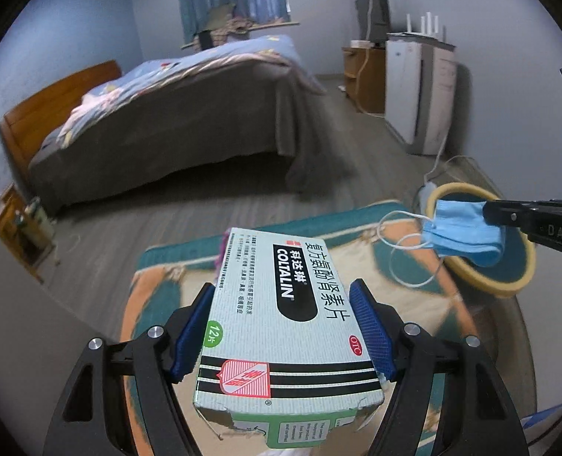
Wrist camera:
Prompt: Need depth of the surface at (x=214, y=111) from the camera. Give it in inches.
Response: 27.1 inches

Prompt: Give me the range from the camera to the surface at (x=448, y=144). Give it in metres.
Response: 0.900 metres

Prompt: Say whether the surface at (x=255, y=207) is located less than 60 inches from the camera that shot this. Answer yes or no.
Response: yes

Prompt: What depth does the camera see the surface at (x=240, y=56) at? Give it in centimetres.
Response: 58.4 centimetres

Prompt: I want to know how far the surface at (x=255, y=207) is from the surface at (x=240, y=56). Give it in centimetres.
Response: 53.6 centimetres

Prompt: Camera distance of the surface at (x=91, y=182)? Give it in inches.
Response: 35.5 inches

